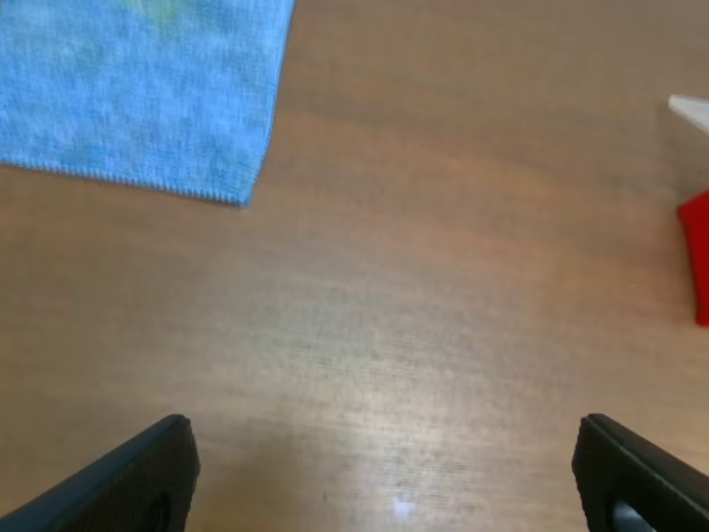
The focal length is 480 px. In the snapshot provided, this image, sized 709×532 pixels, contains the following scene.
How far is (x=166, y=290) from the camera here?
0.757ft

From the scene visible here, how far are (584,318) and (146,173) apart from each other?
9.75 inches

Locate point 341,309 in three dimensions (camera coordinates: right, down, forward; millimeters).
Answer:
(-6, 22, 243)

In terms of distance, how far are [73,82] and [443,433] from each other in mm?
259

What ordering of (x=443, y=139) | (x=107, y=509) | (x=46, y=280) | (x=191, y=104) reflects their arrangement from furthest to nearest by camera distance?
(x=443, y=139) → (x=191, y=104) → (x=46, y=280) → (x=107, y=509)

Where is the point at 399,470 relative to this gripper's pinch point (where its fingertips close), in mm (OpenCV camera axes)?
(17, 61, 129)

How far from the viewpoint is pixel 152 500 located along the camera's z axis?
0.09 metres

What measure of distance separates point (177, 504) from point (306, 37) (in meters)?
0.27

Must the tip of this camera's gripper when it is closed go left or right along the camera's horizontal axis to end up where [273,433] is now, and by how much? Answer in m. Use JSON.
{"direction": "left", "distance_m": 0.041}

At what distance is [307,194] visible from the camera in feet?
0.85

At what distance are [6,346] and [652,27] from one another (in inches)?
17.79

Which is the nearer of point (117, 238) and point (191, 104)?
point (117, 238)

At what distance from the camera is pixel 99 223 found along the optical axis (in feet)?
0.77

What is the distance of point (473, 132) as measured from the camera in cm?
28.9

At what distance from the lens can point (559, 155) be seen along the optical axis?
0.973ft

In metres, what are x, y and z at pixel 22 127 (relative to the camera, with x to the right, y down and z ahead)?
(-0.161, -0.067, 0.239)

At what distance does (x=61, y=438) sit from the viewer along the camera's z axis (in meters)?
0.20

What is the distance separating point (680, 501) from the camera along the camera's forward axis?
0.201 feet

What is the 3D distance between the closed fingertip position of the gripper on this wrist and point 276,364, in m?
0.14

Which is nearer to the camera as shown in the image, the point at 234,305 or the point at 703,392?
the point at 234,305

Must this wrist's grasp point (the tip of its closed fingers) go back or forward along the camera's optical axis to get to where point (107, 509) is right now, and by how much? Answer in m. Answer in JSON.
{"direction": "back", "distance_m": 0.023}

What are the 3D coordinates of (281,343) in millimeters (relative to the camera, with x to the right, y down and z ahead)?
(-35, 38, 233)

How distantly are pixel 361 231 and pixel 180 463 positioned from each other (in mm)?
176

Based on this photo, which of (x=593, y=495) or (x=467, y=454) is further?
(x=467, y=454)

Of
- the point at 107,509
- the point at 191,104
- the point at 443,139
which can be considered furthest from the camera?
the point at 443,139

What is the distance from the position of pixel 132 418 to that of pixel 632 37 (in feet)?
1.32

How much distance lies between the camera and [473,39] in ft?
1.02
